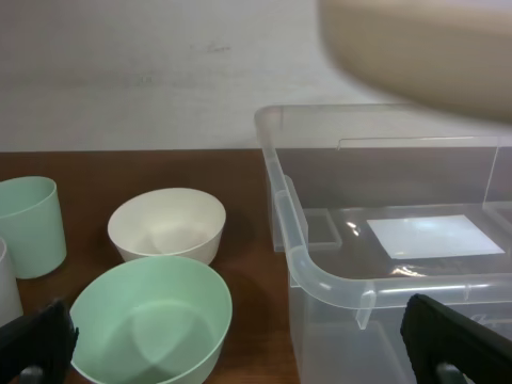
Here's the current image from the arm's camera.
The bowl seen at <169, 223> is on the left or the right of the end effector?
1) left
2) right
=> 1
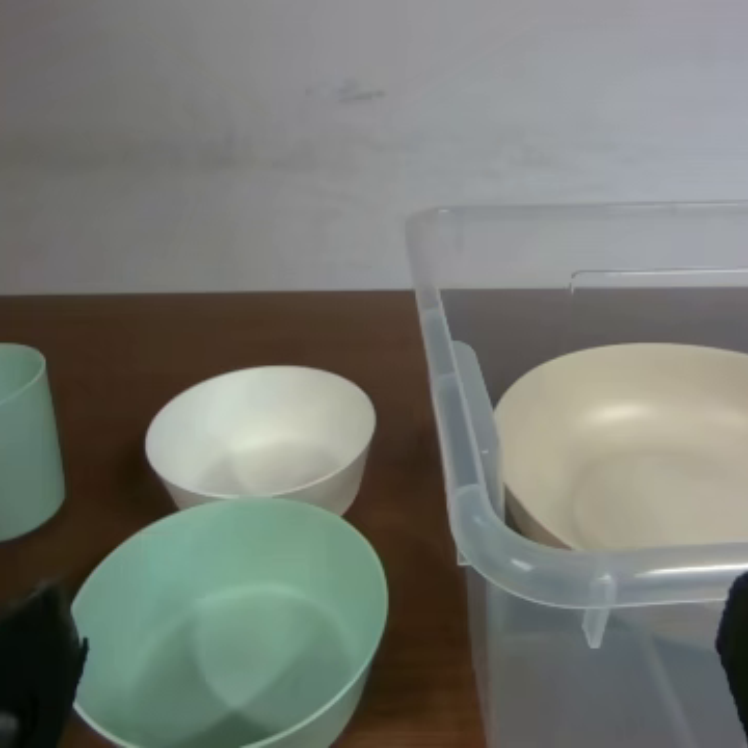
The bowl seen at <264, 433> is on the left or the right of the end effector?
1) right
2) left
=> 2
